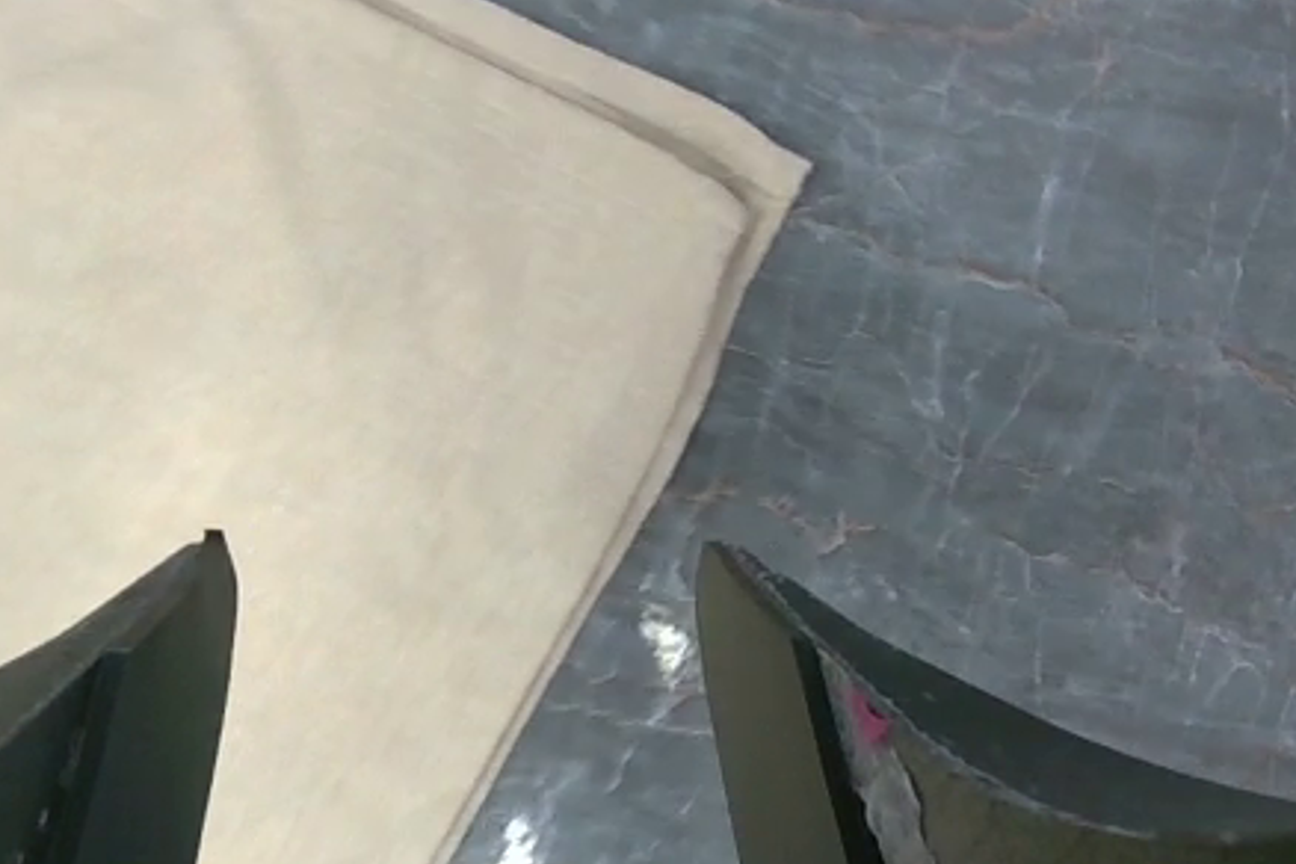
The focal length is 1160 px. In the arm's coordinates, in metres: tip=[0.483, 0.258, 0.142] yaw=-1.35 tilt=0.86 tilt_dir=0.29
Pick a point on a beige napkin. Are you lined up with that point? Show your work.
Beige napkin: pixel (34, 211)
Where the gripper would land if lowered vertically: (512, 498)
Offset right in the image ≈ -0.116 m
Offset up in the image ≈ 0.070 m
Image right, in the arm's axes = (cos(yaw), sin(yaw)) = (cos(-1.35), sin(-1.35)) = (0.219, -0.976)
Image up, in the arm's axes = (-sin(yaw), cos(yaw)) = (0.976, 0.219)
Move = offset right × image right + offset up × image up = -0.116 × (0.219, -0.976) + 0.070 × (0.976, 0.219) = (0.043, 0.129) m
New position = tip + move = (0.483, 0.258) + (0.043, 0.129) = (0.526, 0.387) m
Length of the move = √(0.043² + 0.129²) = 0.136 m
Lined up (within 0.02 m)? 0.136 ≥ 0.02, so no
